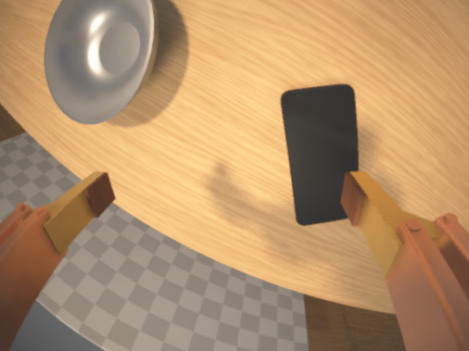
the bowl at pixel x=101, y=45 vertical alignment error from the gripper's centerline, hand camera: Up 84 millimetres.
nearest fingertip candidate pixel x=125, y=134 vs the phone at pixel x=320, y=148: The phone at pixel x=320, y=148.
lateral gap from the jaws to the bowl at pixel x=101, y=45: Left 154 millimetres.
